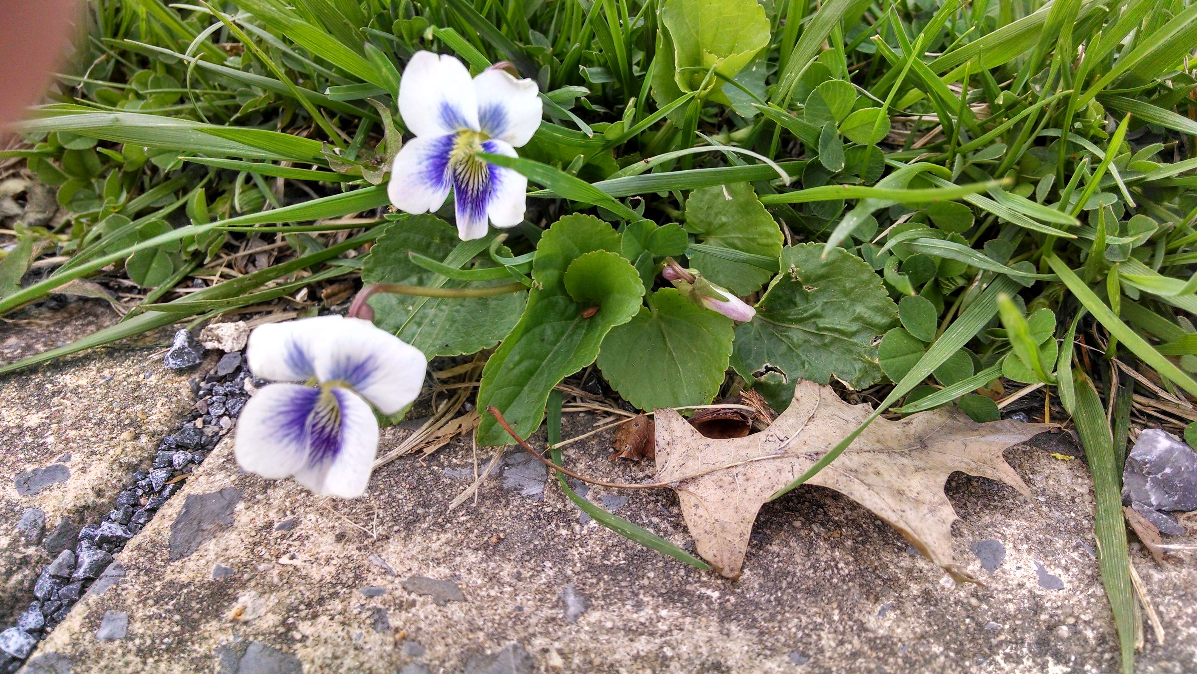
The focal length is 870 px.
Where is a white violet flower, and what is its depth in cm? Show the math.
Position in the image: (322, 400)
Opposite edges: (262, 474), (380, 331)
Size in pixels = sqrt((380 - 262)**2 + (474 - 331)**2) = 185 px
Actual size ~ 2.7 cm
Depth = focal length * actual size / size in pixels = 870 * 2.7 / 185 = 12.7 cm
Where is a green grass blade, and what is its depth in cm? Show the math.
Position in the image: (924, 365)
Opposite edges: (771, 499), (1013, 281)
Size in pixels = sqrt((1013 - 771)**2 + (499 - 281)**2) = 326 px
Actual size ~ 5.9 cm
Depth = focal length * actual size / size in pixels = 870 * 5.9 / 326 = 15.7 cm
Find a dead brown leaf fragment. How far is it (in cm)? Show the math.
Position in the image: (857, 474)
Opposite edges: (656, 478), (1048, 428)
Size in pixels = sqrt((1048 - 656)**2 + (478 - 428)**2) = 395 px
Actual size ~ 6.8 cm
Depth = focal length * actual size / size in pixels = 870 * 6.8 / 395 = 15.0 cm
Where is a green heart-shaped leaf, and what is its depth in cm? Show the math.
Position in the image: (559, 322)
Opposite edges: (487, 444), (612, 229)
Size in pixels = sqrt((612 - 487)**2 + (444 - 229)**2) = 249 px
Actual size ~ 4.5 cm
Depth = focal length * actual size / size in pixels = 870 * 4.5 / 249 = 15.7 cm
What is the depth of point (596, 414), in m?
0.167
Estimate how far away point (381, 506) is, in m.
0.148
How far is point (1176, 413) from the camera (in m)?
0.160
